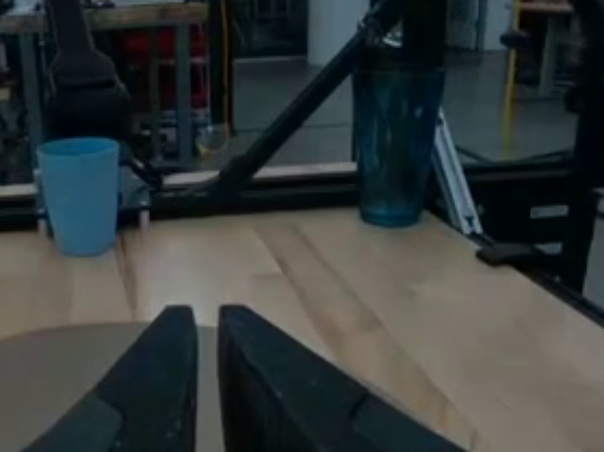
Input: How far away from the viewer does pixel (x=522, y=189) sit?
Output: 88.7 cm
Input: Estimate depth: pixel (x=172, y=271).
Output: 63.5 cm
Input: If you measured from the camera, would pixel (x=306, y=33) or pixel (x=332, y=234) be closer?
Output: Pixel (x=332, y=234)
